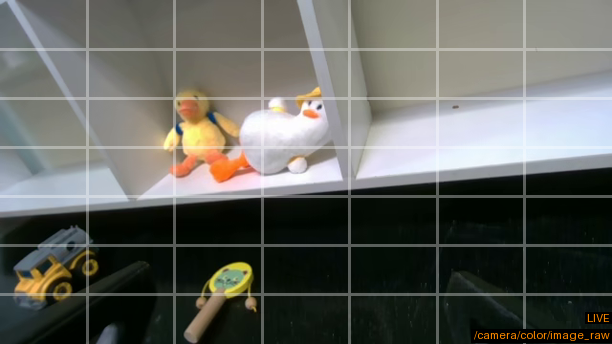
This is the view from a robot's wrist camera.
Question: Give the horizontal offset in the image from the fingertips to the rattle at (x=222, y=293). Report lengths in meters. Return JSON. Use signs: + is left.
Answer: {"left_m": 0.090}

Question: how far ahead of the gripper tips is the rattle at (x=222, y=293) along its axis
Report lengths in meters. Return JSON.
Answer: {"result_m": 0.156}

